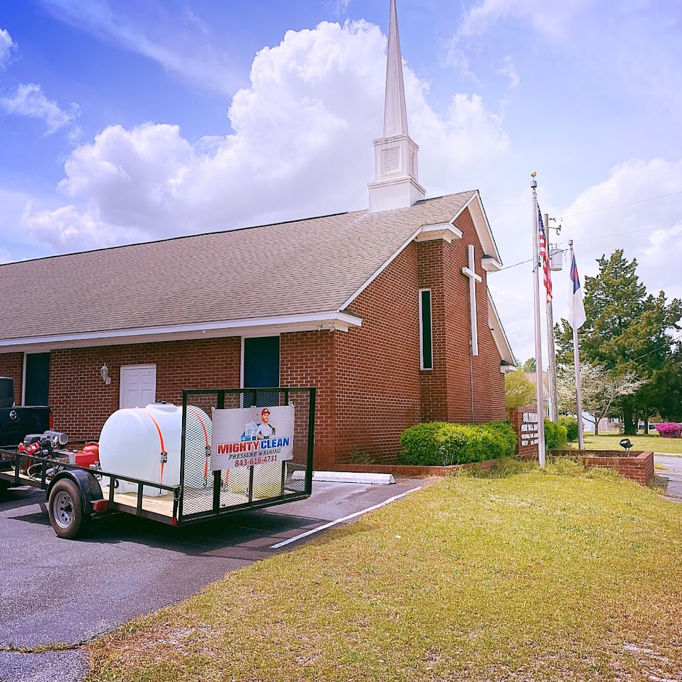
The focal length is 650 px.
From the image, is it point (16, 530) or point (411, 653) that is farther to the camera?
point (16, 530)

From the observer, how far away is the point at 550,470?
1397 centimetres

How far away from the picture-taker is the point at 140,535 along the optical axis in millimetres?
7965

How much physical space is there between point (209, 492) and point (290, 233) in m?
13.1

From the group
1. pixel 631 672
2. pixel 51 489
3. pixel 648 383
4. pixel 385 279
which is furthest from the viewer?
pixel 648 383

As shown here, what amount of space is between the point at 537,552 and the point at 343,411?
6617mm

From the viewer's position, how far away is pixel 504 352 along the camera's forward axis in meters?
22.9

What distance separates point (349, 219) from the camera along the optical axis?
768 inches

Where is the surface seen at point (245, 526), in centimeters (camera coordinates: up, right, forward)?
(-242, -125, 843)

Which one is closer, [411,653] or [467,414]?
[411,653]

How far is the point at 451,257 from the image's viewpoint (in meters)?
17.6

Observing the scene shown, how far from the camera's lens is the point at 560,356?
5559cm

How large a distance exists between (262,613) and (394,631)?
42.0 inches

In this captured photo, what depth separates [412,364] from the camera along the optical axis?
1644 centimetres

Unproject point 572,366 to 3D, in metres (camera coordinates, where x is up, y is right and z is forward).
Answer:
(-2.07, 18.78, 52.38)

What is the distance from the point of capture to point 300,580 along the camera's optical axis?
5859 millimetres

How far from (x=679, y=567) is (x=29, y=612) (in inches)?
242

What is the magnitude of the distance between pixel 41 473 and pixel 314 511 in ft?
12.2

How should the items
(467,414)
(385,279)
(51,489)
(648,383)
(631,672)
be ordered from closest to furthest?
(631,672), (51,489), (385,279), (467,414), (648,383)

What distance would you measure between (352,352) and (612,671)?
9.65 metres

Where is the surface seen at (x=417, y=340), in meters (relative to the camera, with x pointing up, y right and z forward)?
(0.01, 2.00, 16.86)

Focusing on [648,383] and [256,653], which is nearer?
[256,653]

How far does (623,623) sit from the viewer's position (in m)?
4.89
